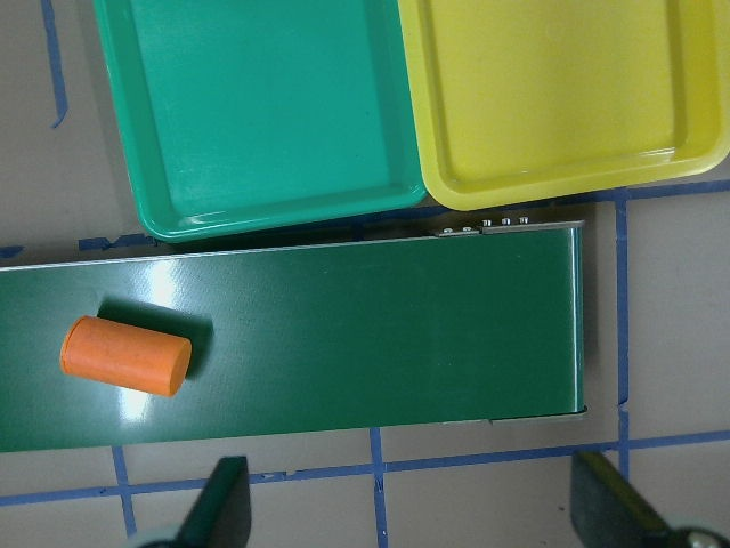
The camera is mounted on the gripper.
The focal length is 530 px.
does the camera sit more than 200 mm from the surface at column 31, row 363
Yes

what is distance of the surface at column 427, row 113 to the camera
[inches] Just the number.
16.9

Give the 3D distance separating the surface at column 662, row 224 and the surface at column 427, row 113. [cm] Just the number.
23.6

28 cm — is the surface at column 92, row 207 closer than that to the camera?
No

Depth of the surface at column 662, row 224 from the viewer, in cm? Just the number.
47.4

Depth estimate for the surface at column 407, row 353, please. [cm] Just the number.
41.6

